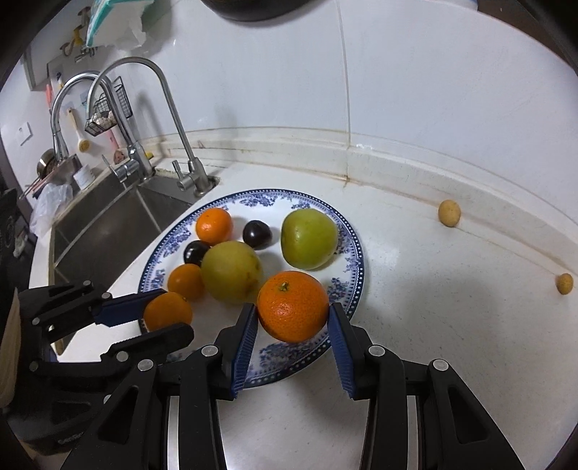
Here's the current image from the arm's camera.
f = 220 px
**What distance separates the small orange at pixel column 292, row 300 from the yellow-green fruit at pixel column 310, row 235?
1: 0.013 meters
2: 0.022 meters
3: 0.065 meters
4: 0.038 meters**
3

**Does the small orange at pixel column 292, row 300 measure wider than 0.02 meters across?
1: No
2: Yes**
2

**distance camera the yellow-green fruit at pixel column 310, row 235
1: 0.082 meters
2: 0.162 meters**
2

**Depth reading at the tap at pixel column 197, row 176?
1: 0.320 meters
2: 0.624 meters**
1

